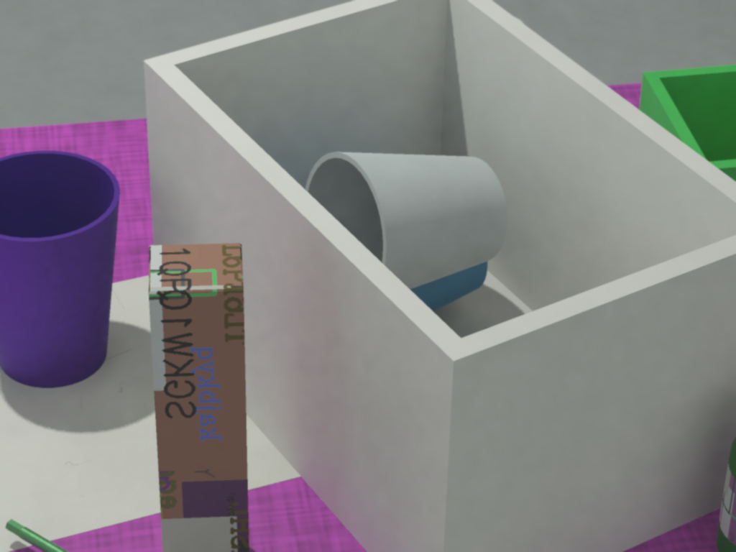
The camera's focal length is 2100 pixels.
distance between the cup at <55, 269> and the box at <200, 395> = 18.1cm
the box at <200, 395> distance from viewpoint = 96.6cm
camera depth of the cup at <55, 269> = 111.3cm
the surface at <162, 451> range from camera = 98.4cm
